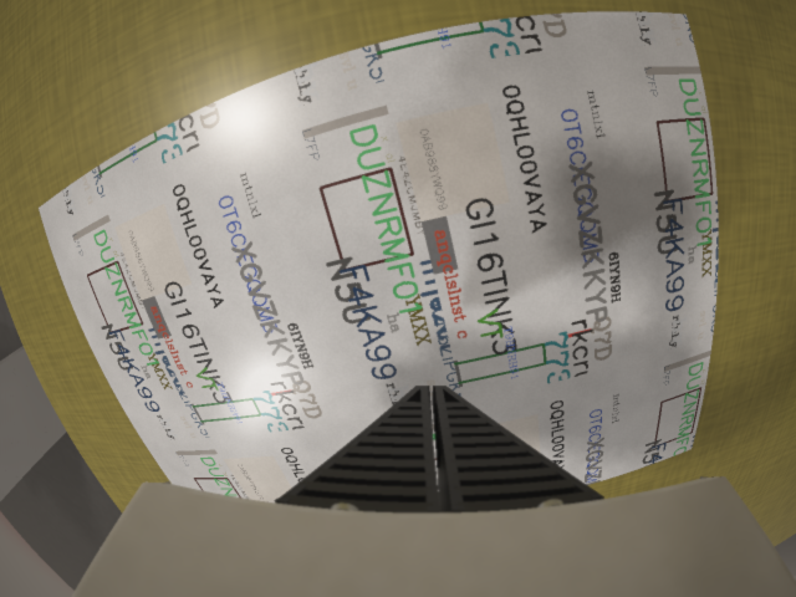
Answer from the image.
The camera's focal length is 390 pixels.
how much up/down does the arm need to go, in the gripper's frame, to face the sheet of paper seen at column 413, row 251 straight on
(in mm) Just the number. Count down as positive.
Answer:
-38
What planar move lines the claw up with the spot at pixel column 690, row 432, no forward motion? (in mm) Just the number. Count left and down as positive.
Answer:
(-143, 52)
Camera distance of the spot at pixel column 734, row 202? (in mm) Just the number.
Answer:
117
How far does the spot at pixel column 379, row 57 sit from the gripper fingertips? (in mm) Just the number.
Answer:
109
distance left right from fingers to the sheet of paper seen at column 413, row 251? (in mm) Just the number. Use signs: + is left.
Answer:
6
